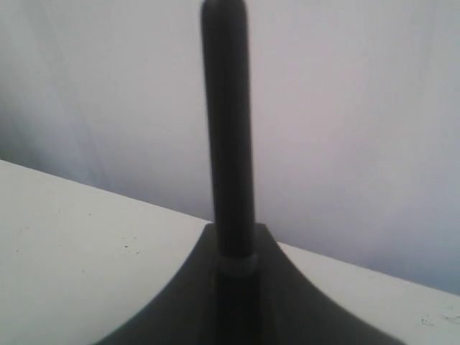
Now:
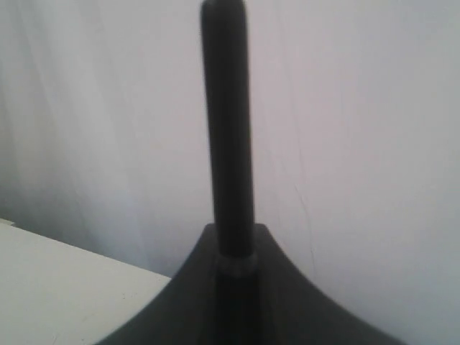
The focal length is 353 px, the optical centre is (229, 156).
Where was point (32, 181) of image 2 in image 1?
out of view
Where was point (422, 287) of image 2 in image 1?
[337, 193]
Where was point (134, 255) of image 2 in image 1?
[75, 168]
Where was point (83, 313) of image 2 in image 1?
[15, 225]
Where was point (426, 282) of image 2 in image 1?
[340, 188]
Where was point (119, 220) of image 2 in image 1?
[55, 133]
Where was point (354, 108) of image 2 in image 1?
[282, 15]
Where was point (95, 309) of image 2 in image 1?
[28, 221]
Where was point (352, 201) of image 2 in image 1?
[279, 114]
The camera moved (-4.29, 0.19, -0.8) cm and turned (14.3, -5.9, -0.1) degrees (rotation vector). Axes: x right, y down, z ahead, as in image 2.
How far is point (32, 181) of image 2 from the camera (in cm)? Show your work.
In image 1: out of view, so can't triangulate
Estimated depth ≈ 92.5 cm
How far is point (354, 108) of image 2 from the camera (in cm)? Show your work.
In image 1: (282, 15)
Lens distortion: small
With the camera's turn undone = (282, 15) rotated by (-14.3, 5.9, 0.1) degrees = (316, 108)
Parallax in x = 316 - 354 = -38 px
Pixels from centre = 316 - 229 = 87 px
Depth = (focal length * move right - pixels from centre * move ahead) / parallax = (353 * (-4.29) - 87 * (-0.8)) / (-38) = (-1514.37 - (-69.6)) / (-38) = -1444.77 / (-38) = 38.0 cm
